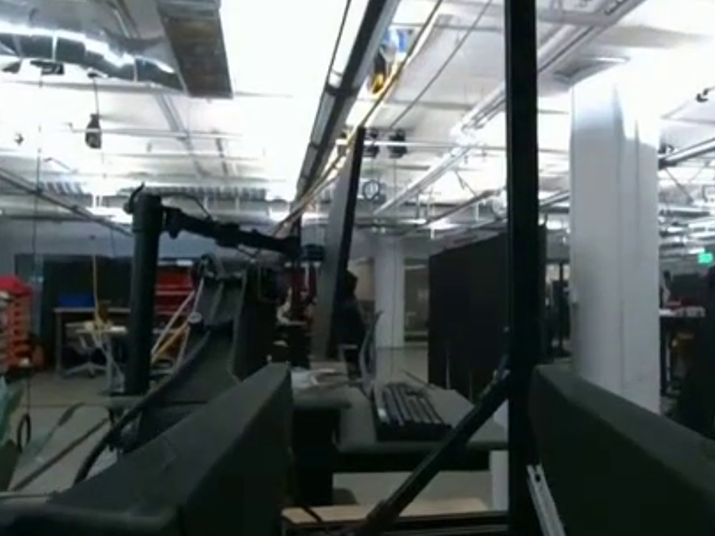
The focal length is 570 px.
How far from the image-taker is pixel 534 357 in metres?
0.734

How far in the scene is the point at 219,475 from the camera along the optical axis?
6.7 centimetres

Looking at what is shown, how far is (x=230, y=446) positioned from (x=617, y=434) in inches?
2.00

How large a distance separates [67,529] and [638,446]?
6.4 cm

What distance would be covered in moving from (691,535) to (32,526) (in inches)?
2.49

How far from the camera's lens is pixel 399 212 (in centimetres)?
456.7

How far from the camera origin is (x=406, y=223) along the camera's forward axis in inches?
180.46

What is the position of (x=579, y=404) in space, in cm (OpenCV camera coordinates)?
(3.4, 2.1, 8.5)

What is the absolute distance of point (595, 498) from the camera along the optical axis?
0.264ft

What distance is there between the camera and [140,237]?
105.3cm

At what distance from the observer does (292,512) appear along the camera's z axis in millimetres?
707

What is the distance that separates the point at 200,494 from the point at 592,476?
55 millimetres

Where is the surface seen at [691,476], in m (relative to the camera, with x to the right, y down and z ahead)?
(0.037, 0.023, 0.062)

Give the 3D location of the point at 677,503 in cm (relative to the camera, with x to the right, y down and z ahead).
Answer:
(3.6, 2.6, 6.2)

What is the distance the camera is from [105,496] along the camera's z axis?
0.195 ft

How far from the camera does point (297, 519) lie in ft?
2.238
